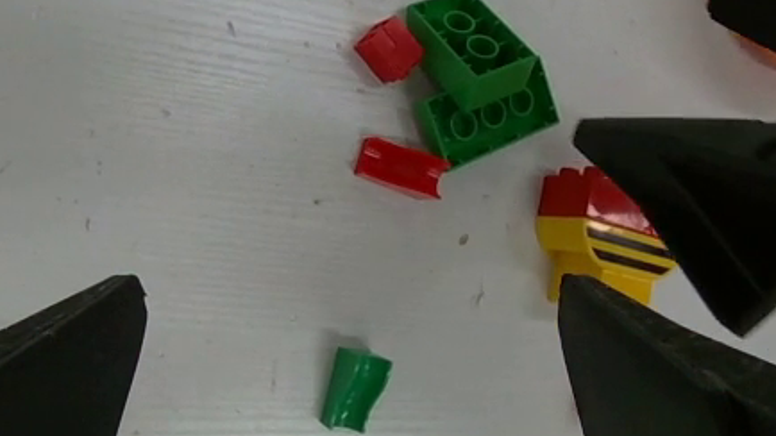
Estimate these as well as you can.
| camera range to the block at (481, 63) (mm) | 279 |
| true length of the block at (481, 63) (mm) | 54 |
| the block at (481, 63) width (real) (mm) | 38 |
